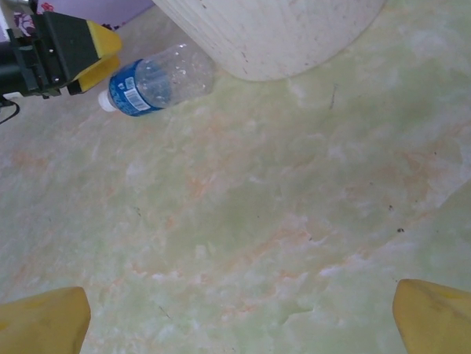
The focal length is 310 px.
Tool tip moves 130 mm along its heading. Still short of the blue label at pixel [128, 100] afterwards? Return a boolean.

true

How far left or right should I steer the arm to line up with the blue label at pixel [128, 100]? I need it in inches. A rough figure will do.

left: 5 in

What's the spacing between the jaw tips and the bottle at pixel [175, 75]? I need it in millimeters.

291 mm

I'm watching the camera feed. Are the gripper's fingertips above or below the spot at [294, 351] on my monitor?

above

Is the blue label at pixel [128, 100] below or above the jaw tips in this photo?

above

